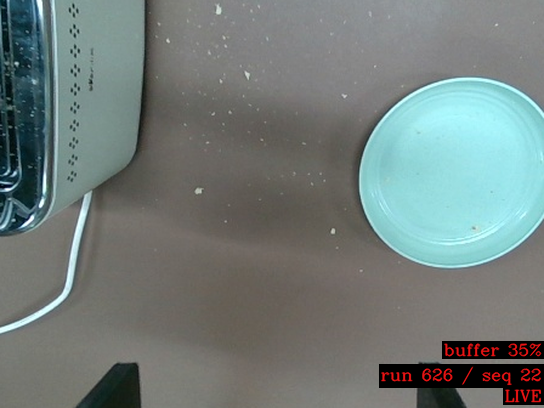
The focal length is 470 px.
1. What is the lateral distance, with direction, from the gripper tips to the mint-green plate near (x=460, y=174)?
right 165 millimetres
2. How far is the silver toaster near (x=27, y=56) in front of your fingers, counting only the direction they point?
roughly 136 millimetres
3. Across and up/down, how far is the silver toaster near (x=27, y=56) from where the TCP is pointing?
left 165 millimetres and up 136 millimetres
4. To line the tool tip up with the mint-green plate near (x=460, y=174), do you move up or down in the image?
up
